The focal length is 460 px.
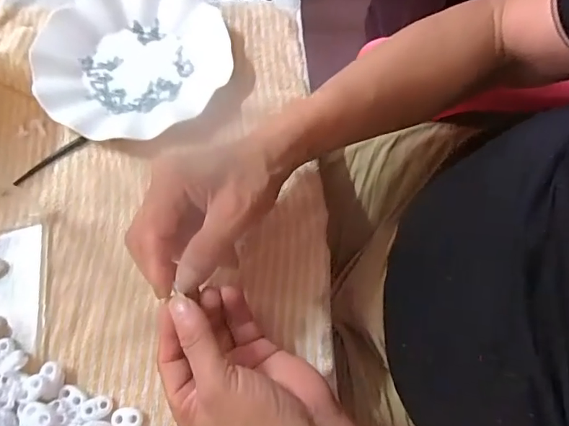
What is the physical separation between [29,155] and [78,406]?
227 mm

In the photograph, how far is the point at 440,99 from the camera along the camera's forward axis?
392mm

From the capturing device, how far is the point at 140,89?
17.29 inches

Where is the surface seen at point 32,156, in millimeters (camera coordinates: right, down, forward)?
(-229, -51, 411)

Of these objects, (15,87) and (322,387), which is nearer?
(322,387)

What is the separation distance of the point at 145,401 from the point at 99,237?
0.140 metres

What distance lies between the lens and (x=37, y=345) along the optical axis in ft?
1.145

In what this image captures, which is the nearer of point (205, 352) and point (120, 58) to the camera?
point (205, 352)

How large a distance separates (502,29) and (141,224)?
1.018 feet

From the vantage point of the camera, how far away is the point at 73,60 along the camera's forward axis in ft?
1.455

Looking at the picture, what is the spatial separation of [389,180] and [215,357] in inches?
10.80

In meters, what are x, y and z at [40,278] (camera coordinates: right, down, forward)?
(-0.200, 0.054, 0.369)

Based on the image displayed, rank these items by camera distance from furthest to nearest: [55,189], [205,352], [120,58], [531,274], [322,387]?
[120,58], [55,189], [531,274], [322,387], [205,352]

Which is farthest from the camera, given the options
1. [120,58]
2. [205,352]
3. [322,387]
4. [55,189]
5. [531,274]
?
[120,58]

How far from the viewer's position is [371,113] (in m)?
0.389

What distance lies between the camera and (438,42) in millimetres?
384

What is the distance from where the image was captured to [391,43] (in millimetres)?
391

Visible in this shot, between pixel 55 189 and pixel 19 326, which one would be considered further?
pixel 55 189

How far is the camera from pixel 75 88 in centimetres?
43.2

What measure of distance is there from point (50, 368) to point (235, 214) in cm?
18.6

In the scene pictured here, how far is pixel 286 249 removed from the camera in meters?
0.384

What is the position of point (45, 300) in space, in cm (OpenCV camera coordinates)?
(-19.3, 7.1, 36.4)

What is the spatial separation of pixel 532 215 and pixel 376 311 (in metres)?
0.149
